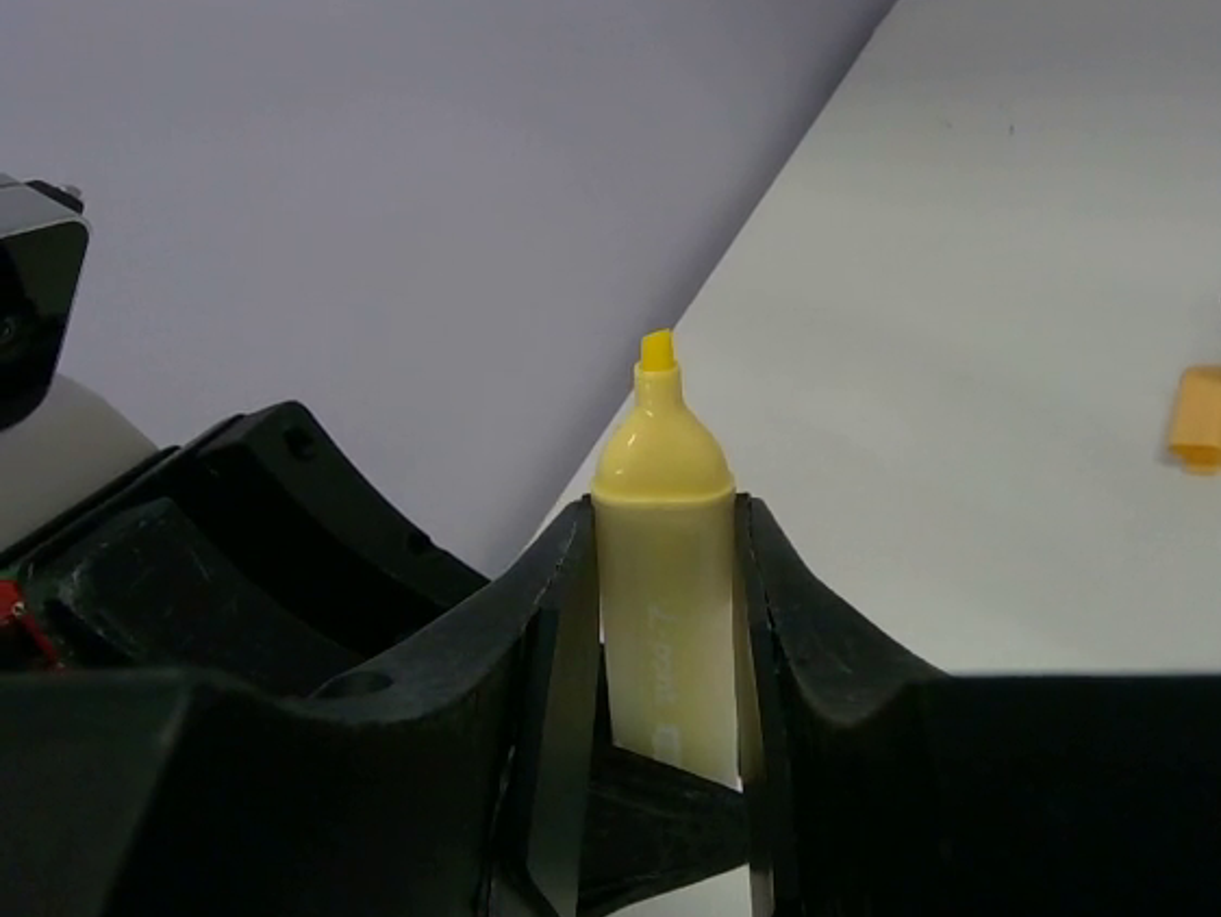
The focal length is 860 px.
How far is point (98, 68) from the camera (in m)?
0.426
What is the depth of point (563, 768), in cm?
9.9
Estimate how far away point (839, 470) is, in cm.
48.0
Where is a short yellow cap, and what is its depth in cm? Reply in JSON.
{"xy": [1209, 390], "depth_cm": 35.9}
